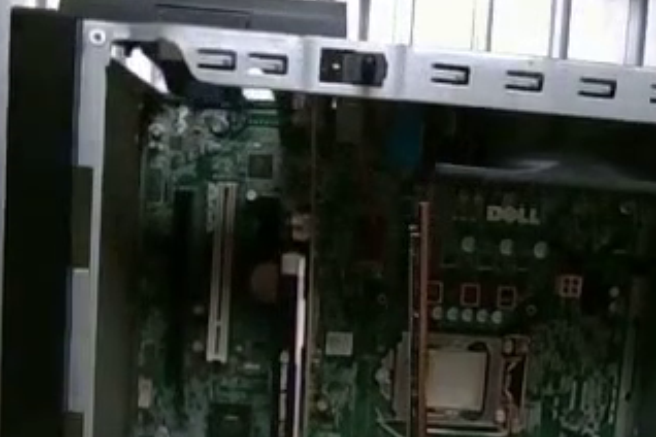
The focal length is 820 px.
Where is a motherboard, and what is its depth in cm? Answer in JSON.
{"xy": [300, 357], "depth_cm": 33.9}
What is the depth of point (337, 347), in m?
0.41
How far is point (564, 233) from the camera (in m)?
0.41
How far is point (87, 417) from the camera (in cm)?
25.7
